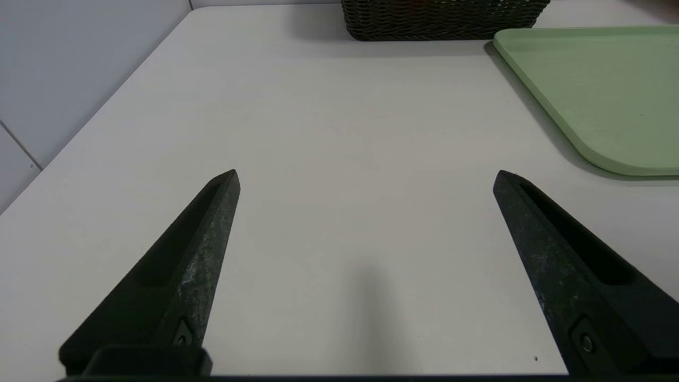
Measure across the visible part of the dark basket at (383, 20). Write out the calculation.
True size ≈ 23.1 cm
Opposite edges: (345, 20), (535, 20)
Apparent size = 535 - 345 = 190 px
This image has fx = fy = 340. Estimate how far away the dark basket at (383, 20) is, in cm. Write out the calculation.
Depth = focal length · true size / apparent size = 340 · 23.1 / 190 = 41.3 cm
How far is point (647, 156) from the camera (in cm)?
26.4
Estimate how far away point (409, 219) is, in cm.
23.0
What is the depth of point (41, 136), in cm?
28.5
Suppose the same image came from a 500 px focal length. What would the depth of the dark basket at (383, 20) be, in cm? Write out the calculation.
Depth = focal length · true size / apparent size = 500 · 23.1 / 190 = 60.8 cm
